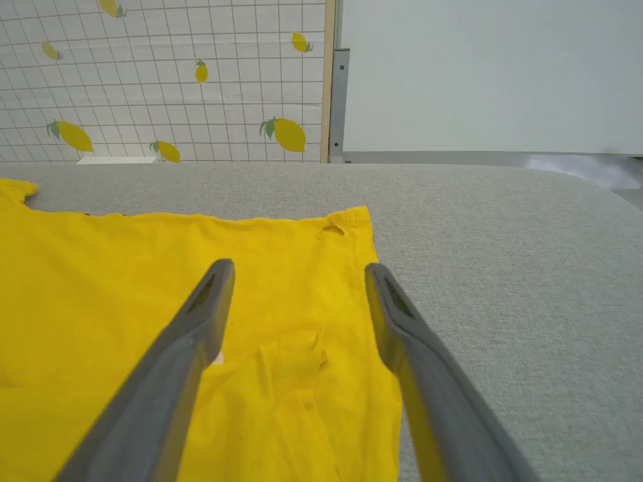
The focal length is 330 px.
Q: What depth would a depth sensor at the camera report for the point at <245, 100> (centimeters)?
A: about 78.5 cm
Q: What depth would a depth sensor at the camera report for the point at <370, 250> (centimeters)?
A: about 24.8 cm
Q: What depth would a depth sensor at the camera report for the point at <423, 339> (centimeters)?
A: about 7.9 cm
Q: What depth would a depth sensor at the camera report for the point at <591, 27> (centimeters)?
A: about 85.1 cm
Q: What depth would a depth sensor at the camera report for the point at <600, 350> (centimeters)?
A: about 20.2 cm
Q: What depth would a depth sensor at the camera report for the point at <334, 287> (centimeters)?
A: about 21.6 cm
